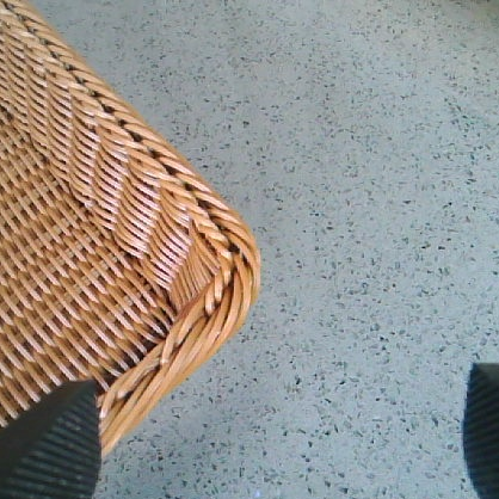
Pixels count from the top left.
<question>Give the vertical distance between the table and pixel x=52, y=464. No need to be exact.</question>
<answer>It's 16 centimeters up.</answer>
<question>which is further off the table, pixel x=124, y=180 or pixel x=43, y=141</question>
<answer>It's pixel x=124, y=180.</answer>
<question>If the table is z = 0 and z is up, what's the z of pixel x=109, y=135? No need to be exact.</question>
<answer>It's 6 centimeters up.</answer>
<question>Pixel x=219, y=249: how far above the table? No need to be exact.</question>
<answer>It's 7 centimeters up.</answer>
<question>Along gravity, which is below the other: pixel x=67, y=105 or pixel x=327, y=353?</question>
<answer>Pixel x=327, y=353 is lower.</answer>
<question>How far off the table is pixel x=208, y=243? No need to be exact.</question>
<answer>It's 6 centimeters up.</answer>
